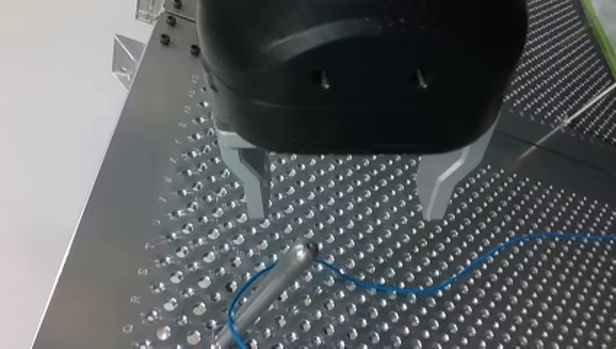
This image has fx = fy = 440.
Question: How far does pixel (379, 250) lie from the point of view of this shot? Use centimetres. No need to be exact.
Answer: About 40cm from the camera.

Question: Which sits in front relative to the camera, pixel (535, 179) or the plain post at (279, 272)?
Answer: Pretty sure it's the plain post at (279, 272).

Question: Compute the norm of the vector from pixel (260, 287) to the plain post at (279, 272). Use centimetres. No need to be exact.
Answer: Straight line: 3cm.

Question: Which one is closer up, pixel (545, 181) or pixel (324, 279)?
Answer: Pixel (324, 279) is closer to the camera.

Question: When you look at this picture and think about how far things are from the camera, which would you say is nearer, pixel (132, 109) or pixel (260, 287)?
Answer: Pixel (260, 287) is closest.

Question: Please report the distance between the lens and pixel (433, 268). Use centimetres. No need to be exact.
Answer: 42cm, roughly.

